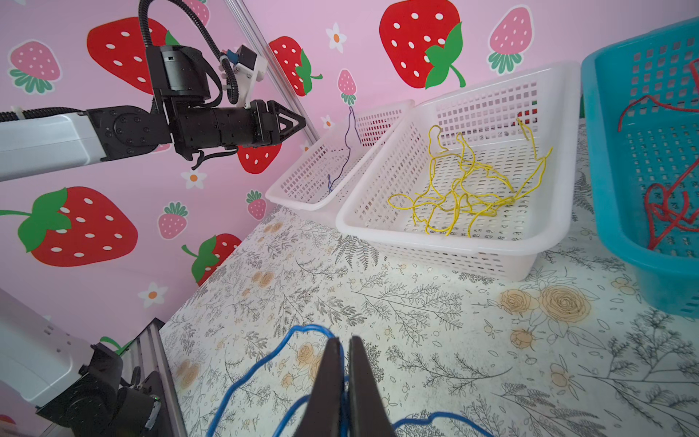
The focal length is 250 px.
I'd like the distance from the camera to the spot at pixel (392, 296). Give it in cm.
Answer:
35.3 cm or so.
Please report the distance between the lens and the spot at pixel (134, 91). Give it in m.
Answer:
0.598 m, roughly.
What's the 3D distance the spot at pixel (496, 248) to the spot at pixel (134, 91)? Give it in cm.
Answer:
approx 81.4 cm
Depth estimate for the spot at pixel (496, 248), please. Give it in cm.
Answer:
The spot at pixel (496, 248) sits about 20.9 cm away.
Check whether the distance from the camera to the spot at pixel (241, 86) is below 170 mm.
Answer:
No.
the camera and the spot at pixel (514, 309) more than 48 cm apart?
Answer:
No.
